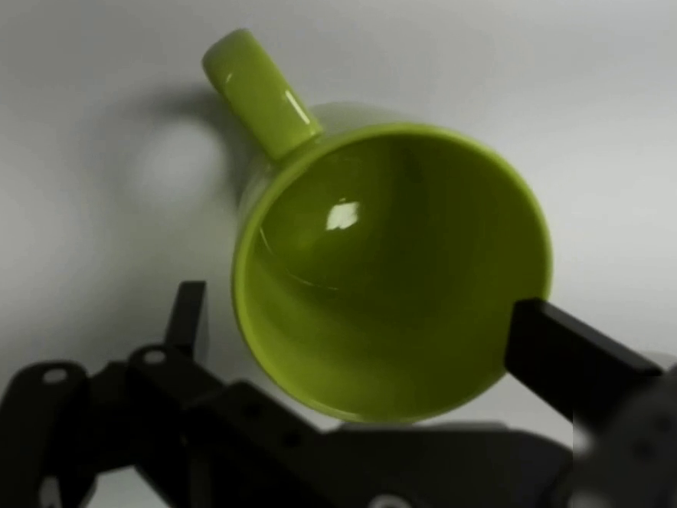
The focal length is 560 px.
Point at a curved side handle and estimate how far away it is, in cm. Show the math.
Pixel: (260, 93)
Endpoints: (234, 113), (283, 76)
Apparent size = sqrt((283 - 234)^2 + (113 - 76)^2) = 61 px
Physical size ≈ 1.7 cm
Distance = focal length * physical size / apparent size = 560 * 1.7 / 61 = 15.6 cm
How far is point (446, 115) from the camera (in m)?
0.228
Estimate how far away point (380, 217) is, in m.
0.228
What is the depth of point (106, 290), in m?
0.251
